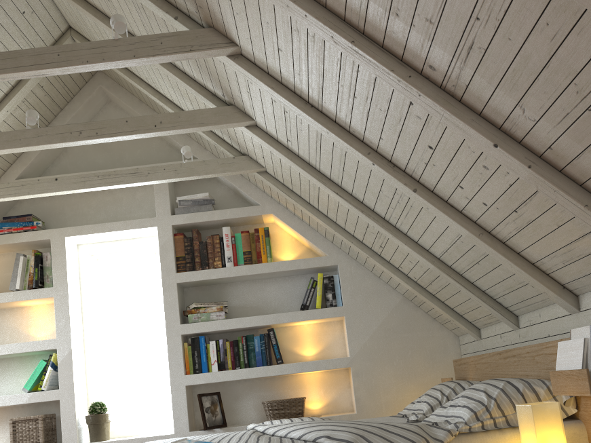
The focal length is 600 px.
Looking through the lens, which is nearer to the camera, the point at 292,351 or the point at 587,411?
the point at 587,411

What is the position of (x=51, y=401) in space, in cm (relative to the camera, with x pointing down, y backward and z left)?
(118, -380, 160)

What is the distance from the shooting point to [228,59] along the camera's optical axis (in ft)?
7.60

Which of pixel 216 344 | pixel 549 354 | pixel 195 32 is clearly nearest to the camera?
pixel 549 354

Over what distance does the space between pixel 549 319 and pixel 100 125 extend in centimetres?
213

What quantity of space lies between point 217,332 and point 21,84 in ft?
6.09

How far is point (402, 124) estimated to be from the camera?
1.89 m

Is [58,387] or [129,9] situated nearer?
[129,9]

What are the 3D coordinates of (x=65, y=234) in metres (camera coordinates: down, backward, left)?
(0.09, -3.90, 1.49)

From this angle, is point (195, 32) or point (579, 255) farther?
point (195, 32)

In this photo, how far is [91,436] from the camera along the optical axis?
11.7 feet

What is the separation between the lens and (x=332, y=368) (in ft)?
11.9

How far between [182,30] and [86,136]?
84 centimetres

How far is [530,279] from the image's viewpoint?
208cm

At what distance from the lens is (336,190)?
279cm

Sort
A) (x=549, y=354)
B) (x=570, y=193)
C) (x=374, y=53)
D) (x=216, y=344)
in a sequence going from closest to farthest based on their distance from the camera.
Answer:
(x=570, y=193) < (x=374, y=53) < (x=549, y=354) < (x=216, y=344)

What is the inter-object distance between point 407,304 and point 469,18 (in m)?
2.60

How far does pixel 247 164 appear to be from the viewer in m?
3.42

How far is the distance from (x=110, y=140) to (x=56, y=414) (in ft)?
6.55

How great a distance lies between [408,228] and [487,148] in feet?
3.48

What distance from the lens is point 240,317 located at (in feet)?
12.9

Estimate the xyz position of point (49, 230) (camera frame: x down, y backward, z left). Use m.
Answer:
(0.06, -3.91, 1.59)

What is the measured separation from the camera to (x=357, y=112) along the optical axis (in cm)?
204
